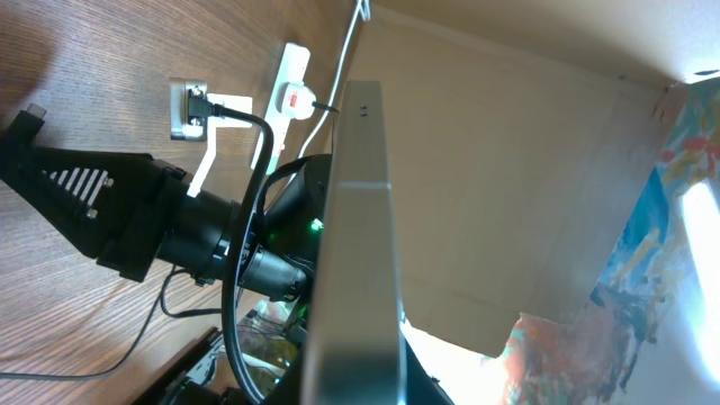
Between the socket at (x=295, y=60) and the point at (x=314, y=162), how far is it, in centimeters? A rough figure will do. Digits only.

37

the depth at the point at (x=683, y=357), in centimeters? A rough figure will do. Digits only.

212

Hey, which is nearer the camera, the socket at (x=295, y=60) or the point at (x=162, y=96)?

point at (x=162, y=96)

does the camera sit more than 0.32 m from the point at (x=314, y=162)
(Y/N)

N.

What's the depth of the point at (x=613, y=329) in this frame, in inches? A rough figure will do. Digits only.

86

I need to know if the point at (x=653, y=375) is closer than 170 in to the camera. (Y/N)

Y.

